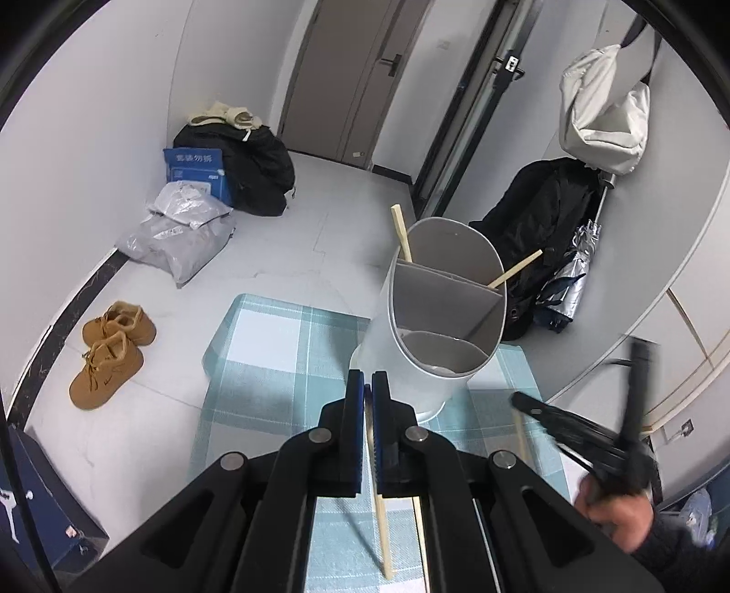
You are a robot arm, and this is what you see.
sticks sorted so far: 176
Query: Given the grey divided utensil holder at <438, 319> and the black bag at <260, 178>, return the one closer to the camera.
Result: the grey divided utensil holder
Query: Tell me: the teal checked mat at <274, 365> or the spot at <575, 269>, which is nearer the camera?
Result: the teal checked mat
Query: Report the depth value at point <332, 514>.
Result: approx. 0.194 metres
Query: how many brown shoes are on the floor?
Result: two shoes
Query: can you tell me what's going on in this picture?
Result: a black gripper is over a checked cloth with a divided container and thin sticks on it, in a room with shoes, bags and a door, while a hand holds a black device on the right.
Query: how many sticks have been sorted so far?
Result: 176 sticks have been sorted so far.
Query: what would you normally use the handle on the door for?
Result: it's used to open and close the door.
